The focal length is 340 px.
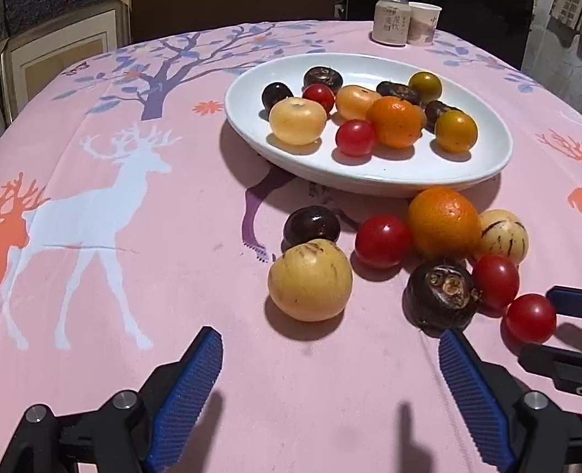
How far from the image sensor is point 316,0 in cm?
113.4

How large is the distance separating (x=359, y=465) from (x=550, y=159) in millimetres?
359

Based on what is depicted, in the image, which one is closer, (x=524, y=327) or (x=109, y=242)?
(x=524, y=327)

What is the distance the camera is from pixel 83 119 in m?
0.326

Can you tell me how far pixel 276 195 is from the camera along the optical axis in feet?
0.772

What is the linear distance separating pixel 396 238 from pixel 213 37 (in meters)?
0.556

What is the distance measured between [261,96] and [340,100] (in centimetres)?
6.9

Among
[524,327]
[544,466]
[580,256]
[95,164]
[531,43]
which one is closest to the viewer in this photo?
[544,466]

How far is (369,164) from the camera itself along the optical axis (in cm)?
24.8

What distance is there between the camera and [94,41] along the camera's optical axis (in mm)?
1002

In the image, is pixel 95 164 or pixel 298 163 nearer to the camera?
pixel 298 163

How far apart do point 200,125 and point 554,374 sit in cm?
33.0

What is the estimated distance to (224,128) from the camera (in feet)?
0.980

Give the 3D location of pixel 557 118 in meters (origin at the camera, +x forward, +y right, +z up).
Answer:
(0.357, 0.380, 0.178)

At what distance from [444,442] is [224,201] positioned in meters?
0.198

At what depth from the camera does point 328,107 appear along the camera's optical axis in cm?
28.6

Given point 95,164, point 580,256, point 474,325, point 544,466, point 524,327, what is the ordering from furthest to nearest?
point 95,164 > point 580,256 > point 474,325 > point 524,327 > point 544,466

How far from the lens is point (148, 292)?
17.9 centimetres

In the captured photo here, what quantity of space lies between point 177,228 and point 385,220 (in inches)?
5.15

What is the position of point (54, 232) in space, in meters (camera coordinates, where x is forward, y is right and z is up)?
(0.206, -0.177, 0.004)

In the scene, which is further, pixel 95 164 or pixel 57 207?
pixel 95 164

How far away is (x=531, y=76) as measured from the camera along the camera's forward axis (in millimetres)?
1327

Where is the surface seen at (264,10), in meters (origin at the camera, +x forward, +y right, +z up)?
(1.134, -0.131, 0.897)
